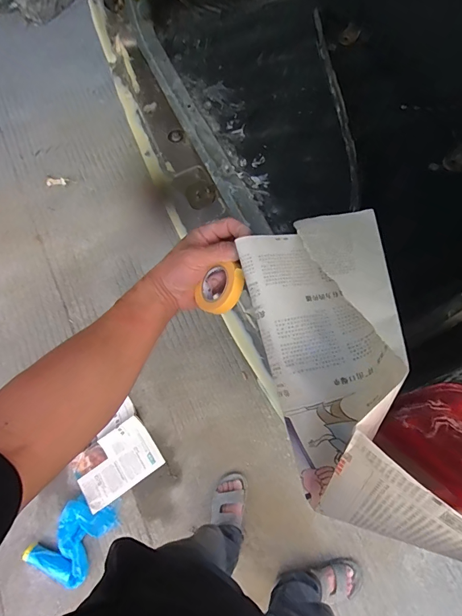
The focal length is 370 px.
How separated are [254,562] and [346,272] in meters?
1.109

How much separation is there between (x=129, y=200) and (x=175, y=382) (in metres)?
0.792

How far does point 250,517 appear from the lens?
115.2cm

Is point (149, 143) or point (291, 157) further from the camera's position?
point (149, 143)

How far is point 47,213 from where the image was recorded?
158.9cm

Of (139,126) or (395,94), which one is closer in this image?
(395,94)

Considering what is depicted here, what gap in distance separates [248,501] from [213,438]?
0.221 m

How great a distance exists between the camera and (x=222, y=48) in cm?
106.8

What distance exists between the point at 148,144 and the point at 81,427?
0.905m

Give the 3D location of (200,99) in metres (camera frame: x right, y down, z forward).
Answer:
(-0.085, -0.578, 1.017)

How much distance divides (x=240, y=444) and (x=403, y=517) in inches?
41.36

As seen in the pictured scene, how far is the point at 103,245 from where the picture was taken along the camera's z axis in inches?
57.68

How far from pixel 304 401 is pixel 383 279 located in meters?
0.130

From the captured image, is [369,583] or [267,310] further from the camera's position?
[369,583]

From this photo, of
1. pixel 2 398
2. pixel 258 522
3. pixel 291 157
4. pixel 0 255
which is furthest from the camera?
pixel 0 255

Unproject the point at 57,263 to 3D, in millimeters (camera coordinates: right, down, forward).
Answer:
(-709, -183, 1498)

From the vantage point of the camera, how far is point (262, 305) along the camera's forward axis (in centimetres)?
36.5

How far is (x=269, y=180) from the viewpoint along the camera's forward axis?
0.908 m

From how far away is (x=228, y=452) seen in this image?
122.3cm

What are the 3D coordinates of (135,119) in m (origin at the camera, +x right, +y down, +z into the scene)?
(-0.284, -0.558, 1.086)

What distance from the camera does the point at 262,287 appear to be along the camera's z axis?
1.208 feet

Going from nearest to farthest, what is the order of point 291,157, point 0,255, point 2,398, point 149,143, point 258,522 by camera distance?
point 2,398
point 291,157
point 149,143
point 258,522
point 0,255

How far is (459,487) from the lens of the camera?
283mm
